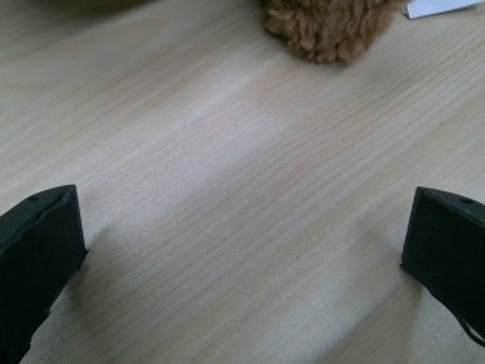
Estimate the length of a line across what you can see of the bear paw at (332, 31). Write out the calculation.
True size ~ 4.6 cm
Endpoints: (265, 31), (384, 31)
Size in pixels = 384 - 265 = 119 px
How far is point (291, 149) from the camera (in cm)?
11.3
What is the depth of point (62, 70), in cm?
12.9
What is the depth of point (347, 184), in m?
0.108
